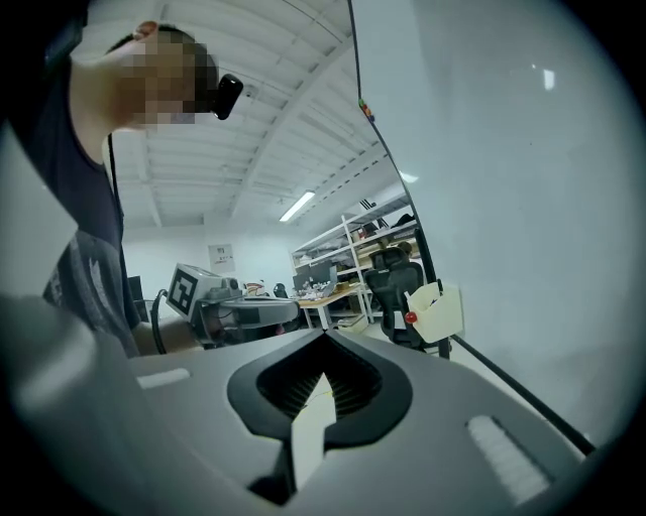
Q: From where the camera sits, does the surface at (392, 239) lie nearer than the spot @ (436, 312)?
A: no
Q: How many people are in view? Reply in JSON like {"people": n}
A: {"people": 1}
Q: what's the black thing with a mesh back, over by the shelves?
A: an office chair
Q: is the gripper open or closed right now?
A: looks closed, or nearly so
Q: Tell me how far into the scene the surface at (319, 152) sits, measured from the camera. Tell me briefly.
A: About 209 cm from the camera.
